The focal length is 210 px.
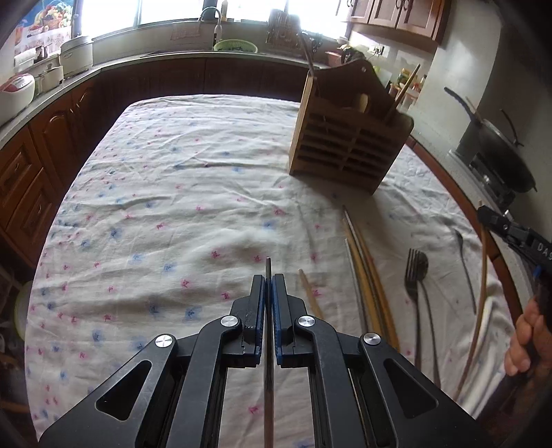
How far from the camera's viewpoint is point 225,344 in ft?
0.214

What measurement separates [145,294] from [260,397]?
0.125m

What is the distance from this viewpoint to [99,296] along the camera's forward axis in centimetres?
14.0

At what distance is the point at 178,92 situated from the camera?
1066 millimetres

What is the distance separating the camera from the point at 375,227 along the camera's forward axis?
0.840 ft

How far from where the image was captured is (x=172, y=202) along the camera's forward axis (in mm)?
222

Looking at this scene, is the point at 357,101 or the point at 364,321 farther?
the point at 357,101

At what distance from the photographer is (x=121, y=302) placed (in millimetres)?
143

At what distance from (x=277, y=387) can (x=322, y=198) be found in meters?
0.223

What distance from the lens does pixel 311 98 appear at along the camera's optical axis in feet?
0.678

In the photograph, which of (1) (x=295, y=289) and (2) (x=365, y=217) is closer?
(1) (x=295, y=289)

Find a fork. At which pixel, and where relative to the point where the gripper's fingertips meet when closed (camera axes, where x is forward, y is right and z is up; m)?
[412,286], offset (0.075, 0.179, -0.038)

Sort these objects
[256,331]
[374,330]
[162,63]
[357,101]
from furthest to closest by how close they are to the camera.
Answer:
1. [162,63]
2. [357,101]
3. [374,330]
4. [256,331]

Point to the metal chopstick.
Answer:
(267, 361)

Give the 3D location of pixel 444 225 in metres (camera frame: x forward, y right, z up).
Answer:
(0.299, 0.339, 0.001)

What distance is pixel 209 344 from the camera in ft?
0.198

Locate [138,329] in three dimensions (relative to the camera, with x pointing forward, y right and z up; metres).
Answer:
(0.134, -0.103, -0.083)

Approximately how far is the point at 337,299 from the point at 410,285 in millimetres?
109

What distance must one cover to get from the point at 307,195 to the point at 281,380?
0.212 meters
